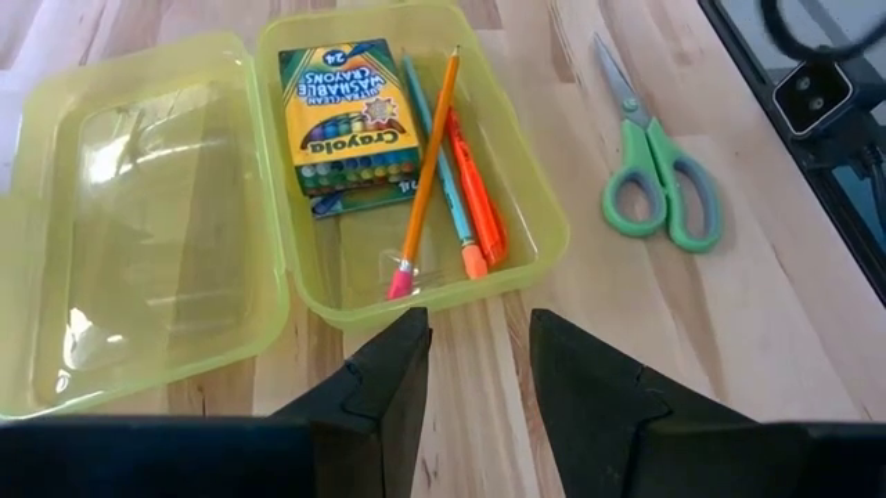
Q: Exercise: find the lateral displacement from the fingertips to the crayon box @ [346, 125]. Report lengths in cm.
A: Left by 6.9 cm.
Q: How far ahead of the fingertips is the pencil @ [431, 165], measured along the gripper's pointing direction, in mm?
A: 173 mm.
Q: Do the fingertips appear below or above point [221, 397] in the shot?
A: Above.
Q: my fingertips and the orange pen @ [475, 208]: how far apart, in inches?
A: 6.2 in.
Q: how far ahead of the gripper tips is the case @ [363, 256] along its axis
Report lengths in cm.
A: 13.8 cm.
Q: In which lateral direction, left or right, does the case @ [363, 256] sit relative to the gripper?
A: Left.
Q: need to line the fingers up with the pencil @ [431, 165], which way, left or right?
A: Left.
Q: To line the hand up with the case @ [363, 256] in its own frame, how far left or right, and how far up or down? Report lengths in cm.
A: Left by 5.7 cm, down by 3.2 cm.
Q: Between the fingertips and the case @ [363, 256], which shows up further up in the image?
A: The case @ [363, 256].
